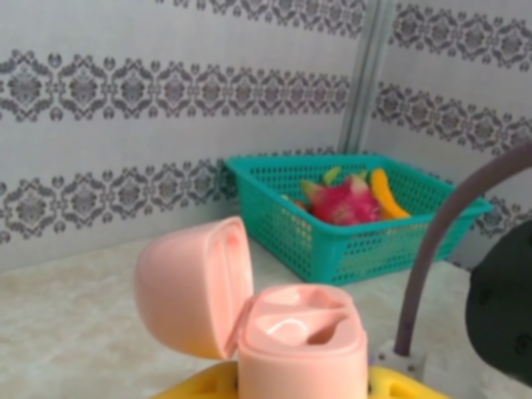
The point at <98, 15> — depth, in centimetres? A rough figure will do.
52 centimetres

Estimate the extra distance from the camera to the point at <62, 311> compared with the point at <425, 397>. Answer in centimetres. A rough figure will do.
41 centimetres

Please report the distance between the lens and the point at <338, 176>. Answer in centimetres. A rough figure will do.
82 centimetres

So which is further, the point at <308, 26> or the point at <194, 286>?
the point at <308, 26>

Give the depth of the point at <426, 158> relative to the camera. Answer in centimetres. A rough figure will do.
82 centimetres

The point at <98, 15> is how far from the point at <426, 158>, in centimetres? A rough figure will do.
57 centimetres

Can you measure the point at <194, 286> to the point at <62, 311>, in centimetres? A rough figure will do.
46 centimetres

